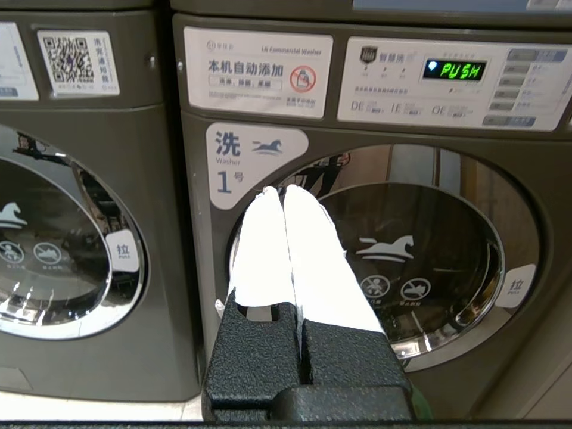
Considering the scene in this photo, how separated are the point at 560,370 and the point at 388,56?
0.751 m

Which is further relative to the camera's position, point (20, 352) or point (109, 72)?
point (20, 352)

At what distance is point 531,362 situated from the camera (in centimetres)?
86.3

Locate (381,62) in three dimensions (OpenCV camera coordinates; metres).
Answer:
(0.115, -0.185, 0.483)

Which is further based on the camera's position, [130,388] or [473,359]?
[130,388]

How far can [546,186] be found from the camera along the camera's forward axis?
0.595m

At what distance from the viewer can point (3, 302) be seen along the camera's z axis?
800 mm

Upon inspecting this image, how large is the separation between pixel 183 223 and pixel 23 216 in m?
0.296

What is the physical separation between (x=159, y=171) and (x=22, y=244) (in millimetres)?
336

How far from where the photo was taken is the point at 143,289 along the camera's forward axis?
0.783 meters

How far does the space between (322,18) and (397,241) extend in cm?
37.8

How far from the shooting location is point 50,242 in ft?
2.330

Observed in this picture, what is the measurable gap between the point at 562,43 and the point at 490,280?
40.2cm

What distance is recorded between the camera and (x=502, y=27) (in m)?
0.460

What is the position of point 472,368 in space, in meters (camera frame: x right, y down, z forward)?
(0.398, 0.330, 0.863)

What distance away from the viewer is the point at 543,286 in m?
0.725

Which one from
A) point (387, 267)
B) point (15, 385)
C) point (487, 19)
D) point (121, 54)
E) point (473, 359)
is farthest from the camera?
point (15, 385)

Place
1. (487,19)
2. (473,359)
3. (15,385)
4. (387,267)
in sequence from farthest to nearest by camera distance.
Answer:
(15,385) > (473,359) > (387,267) > (487,19)

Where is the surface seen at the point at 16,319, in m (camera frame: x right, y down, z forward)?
(-0.607, 0.236, 0.815)

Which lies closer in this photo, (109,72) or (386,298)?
(109,72)

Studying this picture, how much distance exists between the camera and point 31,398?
1.022 m

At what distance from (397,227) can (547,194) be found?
0.709 feet

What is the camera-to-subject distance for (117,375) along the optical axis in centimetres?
95.7
